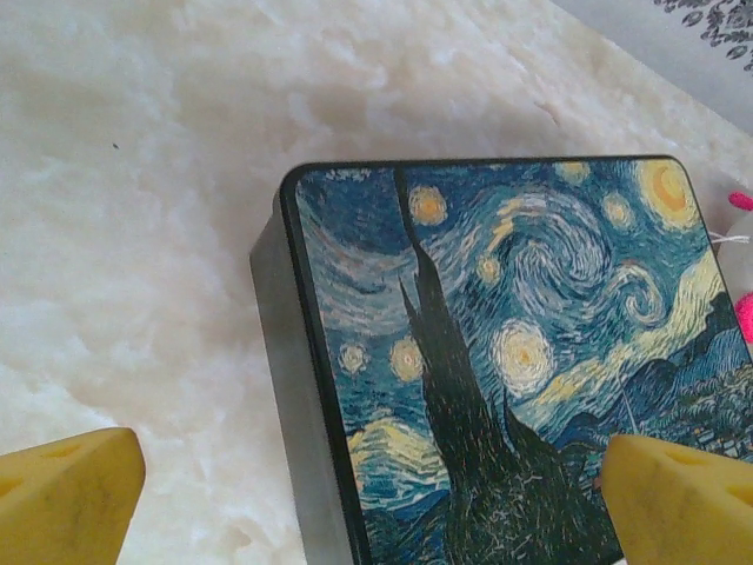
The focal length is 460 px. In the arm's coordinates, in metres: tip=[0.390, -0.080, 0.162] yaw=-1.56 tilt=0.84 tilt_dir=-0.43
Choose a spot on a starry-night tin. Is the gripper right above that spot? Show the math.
Starry-night tin: pixel (474, 318)
Going straight down, the gripper lands at: (241, 433)
Error right in the picture ~ 0.073 m
Error up in the picture ~ 0.047 m
Picture right, in the arm's axes = (cos(yaw), sin(yaw)) = (cos(-1.56), sin(-1.56)) = (0.011, -1.000)
Picture up, in the arm's axes = (-sin(yaw), cos(yaw)) = (1.000, 0.011)
Move = error right * picture right + error up * picture up = 0.073 * (0.011, -1.000) + 0.047 * (1.000, 0.011) = (0.048, -0.072) m
Target = tip + move = (0.390, -0.080) + (0.048, -0.072) = (0.438, -0.152) m
Distance to move = sqrt(0.048**2 + (-0.072)**2) = 0.087 m
Lined up (within 0.02 m)? 0.087 >= 0.02, so no
